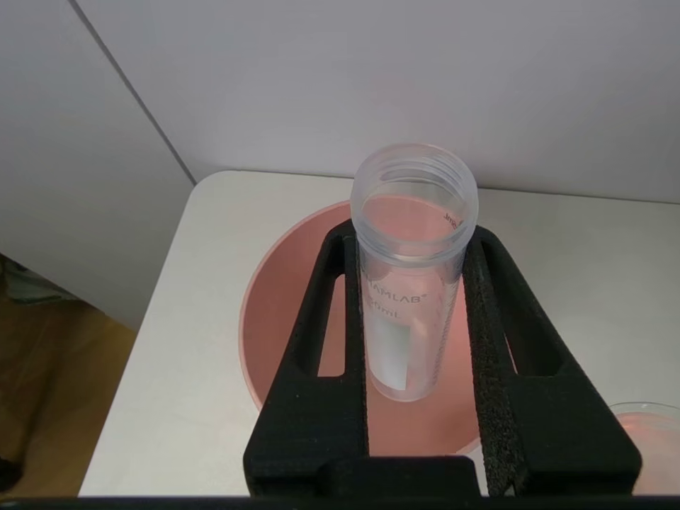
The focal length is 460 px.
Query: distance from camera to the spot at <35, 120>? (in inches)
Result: 14.5 in
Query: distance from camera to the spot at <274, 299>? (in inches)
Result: 10.6 in
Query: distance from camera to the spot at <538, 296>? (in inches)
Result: 12.1 in
